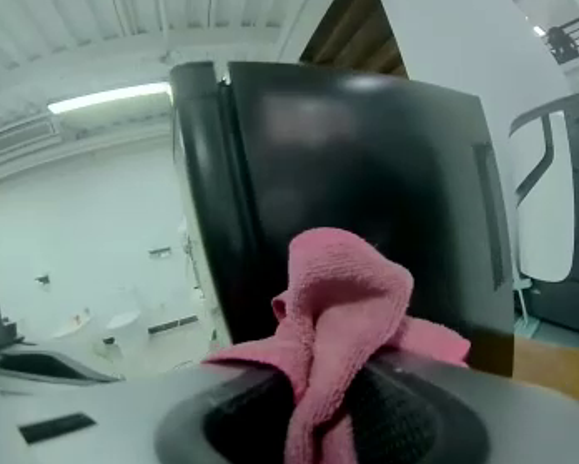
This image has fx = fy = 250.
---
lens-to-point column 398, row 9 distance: 104.2cm
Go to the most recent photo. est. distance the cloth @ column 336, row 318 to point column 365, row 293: 1.5cm
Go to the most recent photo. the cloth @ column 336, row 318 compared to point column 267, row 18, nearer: The cloth @ column 336, row 318
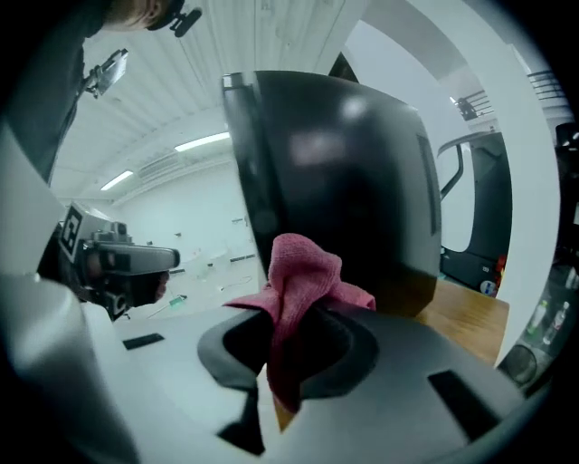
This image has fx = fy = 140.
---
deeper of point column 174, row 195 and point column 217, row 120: Point column 174, row 195
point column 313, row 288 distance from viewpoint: 9.3cm
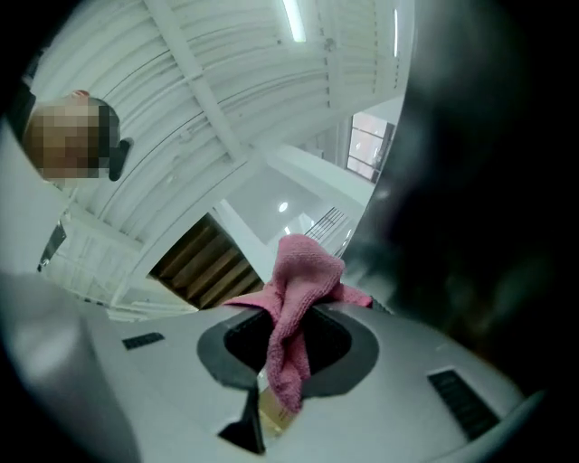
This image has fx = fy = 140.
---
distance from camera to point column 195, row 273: 186.8cm
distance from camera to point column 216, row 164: 154.1cm
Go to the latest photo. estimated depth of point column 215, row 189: 145.4cm
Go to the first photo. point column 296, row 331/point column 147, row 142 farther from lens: Point column 147, row 142
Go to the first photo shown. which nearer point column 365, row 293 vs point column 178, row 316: Point column 365, row 293
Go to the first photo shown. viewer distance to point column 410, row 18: 104.3cm
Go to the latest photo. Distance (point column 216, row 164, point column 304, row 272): 191.7cm
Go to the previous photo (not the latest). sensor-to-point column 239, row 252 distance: 365.6cm
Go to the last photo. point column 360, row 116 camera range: 448.3cm
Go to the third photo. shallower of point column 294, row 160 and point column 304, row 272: Point column 304, row 272
